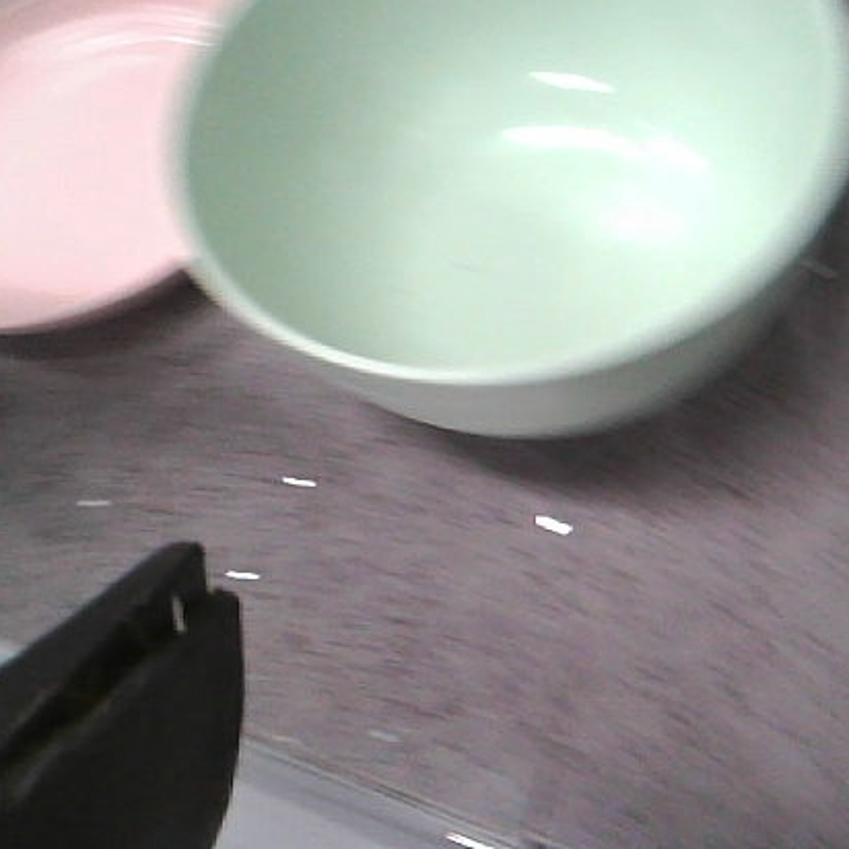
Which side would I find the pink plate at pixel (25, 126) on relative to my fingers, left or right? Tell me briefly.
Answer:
Relative to the end effector, the pink plate at pixel (25, 126) falls on the left.
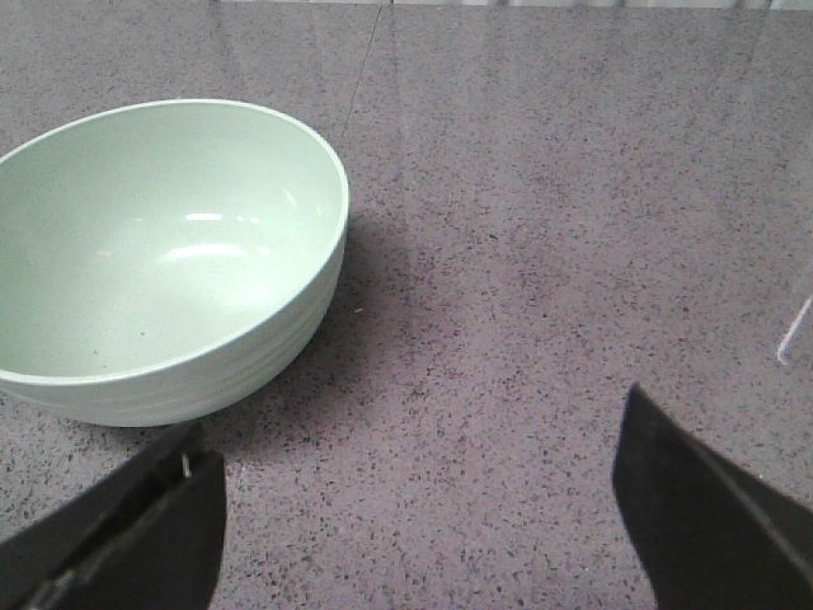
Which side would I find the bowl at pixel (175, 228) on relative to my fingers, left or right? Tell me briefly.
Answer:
Relative to the end effector, the bowl at pixel (175, 228) falls on the left.
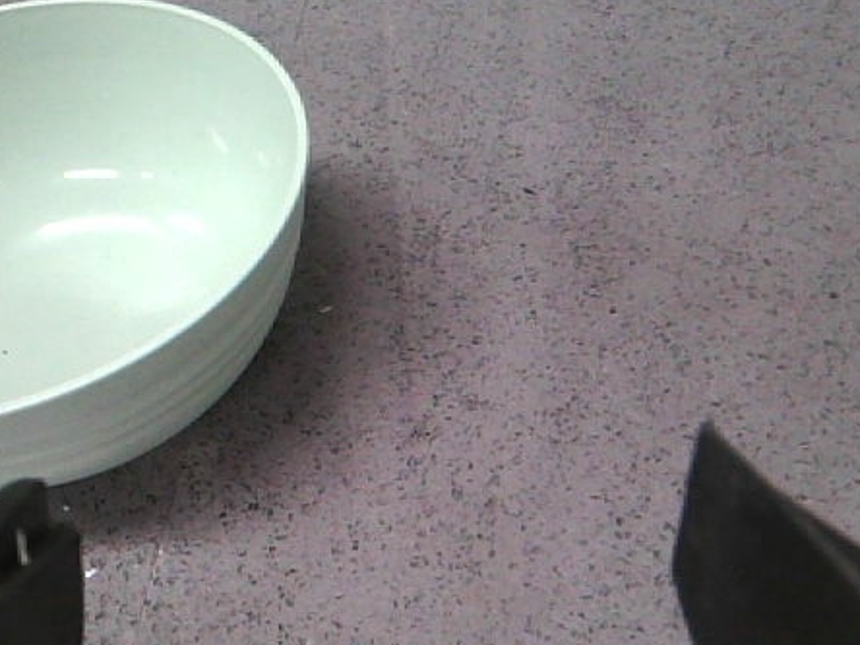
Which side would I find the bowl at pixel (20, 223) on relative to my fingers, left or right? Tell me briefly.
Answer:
Relative to the end effector, the bowl at pixel (20, 223) falls on the left.
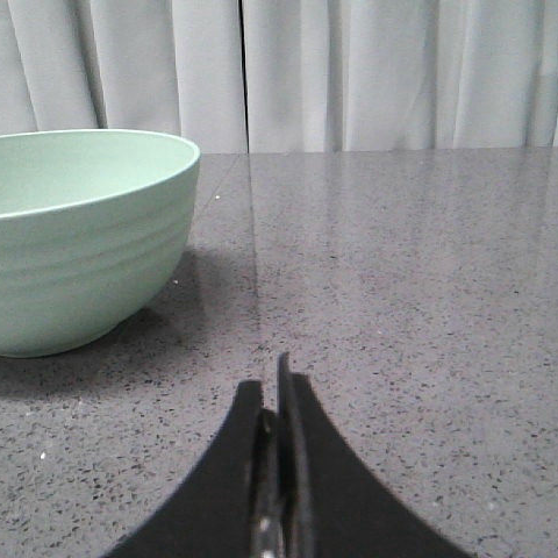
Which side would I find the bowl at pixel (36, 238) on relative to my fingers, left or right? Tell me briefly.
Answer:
Relative to the end effector, the bowl at pixel (36, 238) falls on the left.
